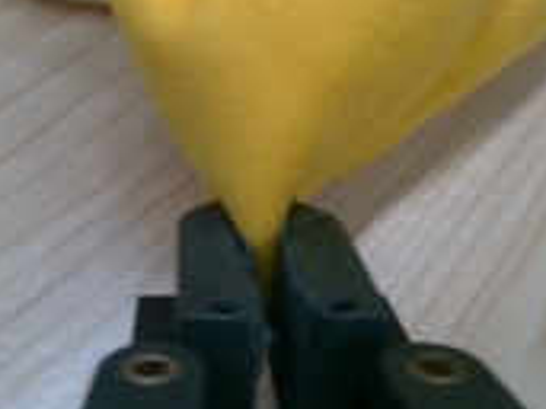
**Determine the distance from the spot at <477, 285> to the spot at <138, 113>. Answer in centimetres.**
7.0 centimetres or so.

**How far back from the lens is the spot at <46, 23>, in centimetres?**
About 13.9 centimetres from the camera.

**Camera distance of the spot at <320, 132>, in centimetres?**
It's about 9.1 centimetres away.

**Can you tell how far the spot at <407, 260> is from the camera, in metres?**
It's 0.129 metres away.

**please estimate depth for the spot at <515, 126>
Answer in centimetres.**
The depth is 14.6 centimetres.

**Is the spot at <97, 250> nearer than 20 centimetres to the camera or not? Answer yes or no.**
yes

